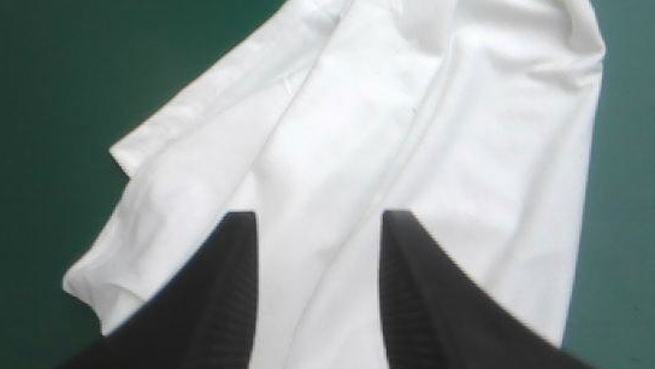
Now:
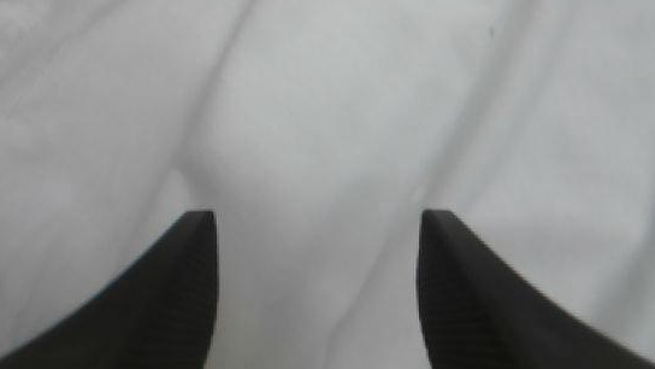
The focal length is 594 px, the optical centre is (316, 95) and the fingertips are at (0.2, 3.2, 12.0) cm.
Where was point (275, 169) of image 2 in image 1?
[297, 170]
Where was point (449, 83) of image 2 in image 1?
[390, 134]
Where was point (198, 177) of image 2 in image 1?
[261, 174]
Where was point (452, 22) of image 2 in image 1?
[392, 105]
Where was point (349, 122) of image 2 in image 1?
[337, 151]
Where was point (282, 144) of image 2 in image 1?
[302, 159]
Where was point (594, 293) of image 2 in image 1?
[483, 258]
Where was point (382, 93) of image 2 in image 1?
[354, 138]
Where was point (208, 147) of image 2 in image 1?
[267, 160]
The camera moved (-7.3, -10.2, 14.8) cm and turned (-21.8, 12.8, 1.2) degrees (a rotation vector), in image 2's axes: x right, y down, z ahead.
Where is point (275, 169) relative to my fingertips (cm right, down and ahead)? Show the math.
Same point in image 1: (297, 170)
Lens distortion: small
With the camera's turn undone = (297, 170) rotated by (21.8, -12.8, -1.2) degrees = (156, -60)
Disparity in y = -60 - 169 = -229 px
Pixels from centre = -60 - 95 = -155 px
Depth = (focal length * move down - pixels from centre * move ahead) / disparity = (594 * (-10.2) - (-155) * 14.8) / (-229) = (-6058.8 - (-2294)) / (-229) = -3764.8 / (-229) = 16.4 cm
Right of the camera = (x - centre x) * depth / focal length = (275 - 316) * 16.4 / 594 = -1.1 cm
Down from the camera = (y - centre y) * depth / focal length = (169 - 95) * 16.4 / 594 = 2.0 cm
From the fingertips = (right, down, depth) - fingertips = (-1.1, 2.0, 16.4) - (0.2, 3.2, 12.0) = (-1.3, -1.2, 4.4) cm
Between the fingers? no
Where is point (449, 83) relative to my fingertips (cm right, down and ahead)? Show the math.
Same point in image 1: (390, 134)
Lens distortion: small
With the camera's turn undone = (390, 134) rotated by (21.8, -12.8, -1.2) degrees = (254, -99)
Disparity in x = 254 - 449 = -195 px
Pixels from centre = 254 - 316 = -62 px
Depth = (focal length * move right - pixels from centre * move ahead) / disparity = (594 * (-7.3) - (-62) * 14.8) / (-195) = (-4336.2 - (-917.6)) / (-195) = -3418.6 / (-195) = 17.5 cm
Right of the camera = (x - centre x) * depth / focal length = (449 - 316) * 17.5 / 594 = 3.9 cm
Down from the camera = (y - centre y) * depth / focal length = (83 - 95) * 17.5 / 594 = -0.4 cm
From the fingertips = (right, down, depth) - fingertips = (3.9, -0.4, 17.5) - (0.2, 3.2, 12.0) = (3.7, -3.6, 5.5) cm
Between the fingers? no
